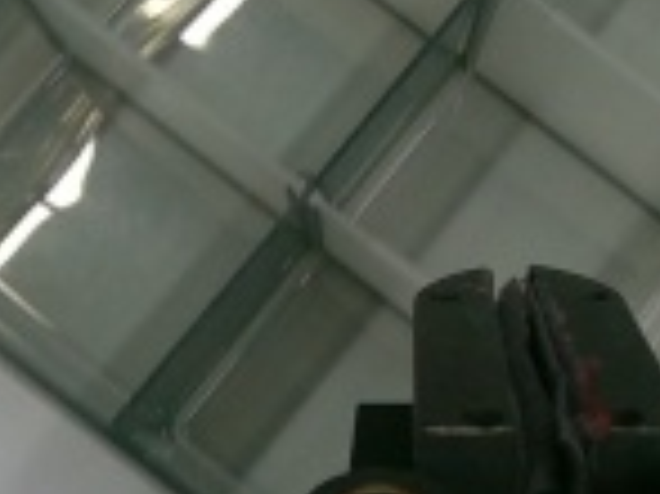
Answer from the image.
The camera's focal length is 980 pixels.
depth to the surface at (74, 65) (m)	0.202
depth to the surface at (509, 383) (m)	0.085
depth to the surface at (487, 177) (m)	0.196
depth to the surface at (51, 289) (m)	0.194
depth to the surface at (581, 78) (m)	0.170
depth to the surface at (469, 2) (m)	0.164
